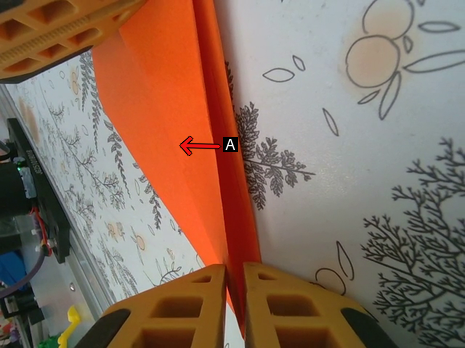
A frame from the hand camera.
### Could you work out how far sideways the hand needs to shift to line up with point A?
left 0.7 inches

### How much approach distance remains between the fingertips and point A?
roughly 0.9 inches

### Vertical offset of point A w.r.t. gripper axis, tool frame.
up 1.5 inches

